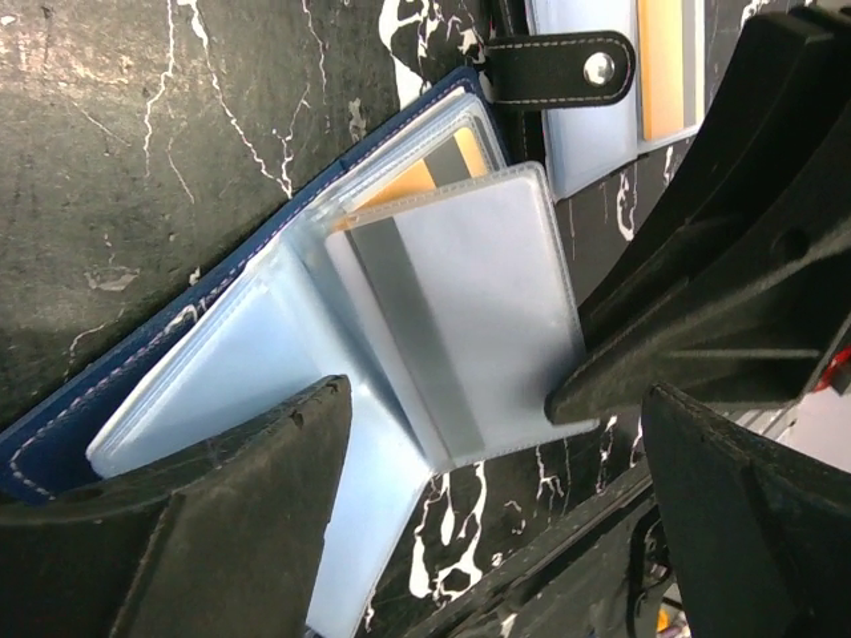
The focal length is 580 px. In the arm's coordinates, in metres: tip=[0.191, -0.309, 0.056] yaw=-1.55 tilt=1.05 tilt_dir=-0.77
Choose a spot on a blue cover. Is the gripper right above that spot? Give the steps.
Blue cover: pixel (33, 459)
Where the gripper would land: (428, 374)
Error right in the picture ~ -0.087 m
Error up in the picture ~ 0.001 m
Picture right, in the arm's axes = (cos(yaw), sin(yaw)) = (cos(-1.55), sin(-1.55)) = (0.021, -1.000)
Picture up, in the arm's axes = (-sin(yaw), cos(yaw)) = (1.000, 0.021)
Move = error right * picture right + error up * picture up = -0.087 * (0.021, -1.000) + 0.001 * (1.000, 0.021) = (-0.001, 0.087) m
Goal = tip + move = (0.191, -0.309) + (-0.001, 0.087) = (0.190, -0.222) m
Length of the move = sqrt((-0.001)**2 + 0.087**2) = 0.087 m
Lined up (within 0.02 m)? 0.087 >= 0.02, so no
